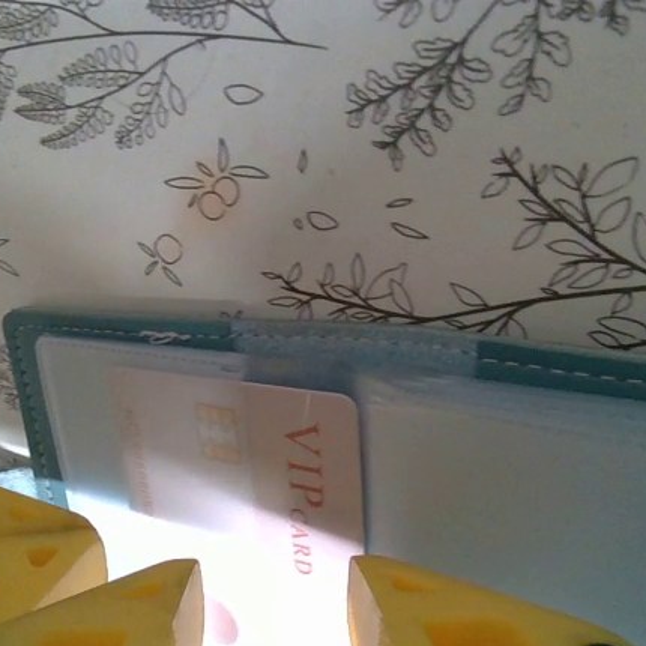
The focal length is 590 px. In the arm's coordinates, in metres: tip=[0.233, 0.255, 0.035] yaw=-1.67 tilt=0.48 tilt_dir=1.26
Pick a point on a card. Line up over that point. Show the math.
Card: at (280, 467)
Spot straight below the gripper: (316, 526)
Offset right in the image: about -0.007 m
Offset up in the image: about 0.010 m
Image right, in the arm's axes = (cos(yaw), sin(yaw)) = (cos(-1.67), sin(-1.67)) = (-0.099, -0.995)
Image up, in the arm's axes = (-sin(yaw), cos(yaw)) = (0.995, -0.099)
Move = offset right * image right + offset up * image up = -0.007 * (-0.099, -0.995) + 0.010 * (0.995, -0.099) = (0.011, 0.006) m
New position = tip + move = (0.233, 0.255) + (0.011, 0.006) = (0.244, 0.261) m
Distance to move = sqrt(0.011^2 + 0.006^2) = 0.013 m
Already lined up (within 0.02 m)? 0.013 < 0.02, so yes
